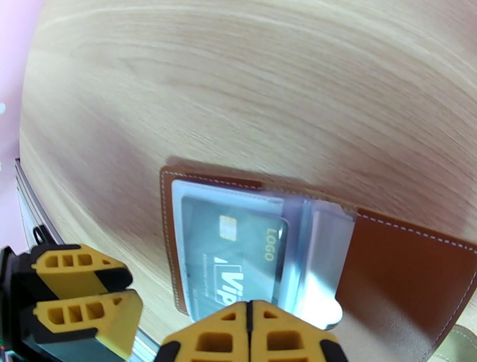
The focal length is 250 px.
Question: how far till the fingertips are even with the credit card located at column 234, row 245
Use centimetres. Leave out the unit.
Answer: 3.1

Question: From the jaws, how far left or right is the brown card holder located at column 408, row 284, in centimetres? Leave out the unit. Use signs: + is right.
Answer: 6.9

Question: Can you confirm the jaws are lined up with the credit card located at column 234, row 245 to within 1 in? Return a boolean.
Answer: True

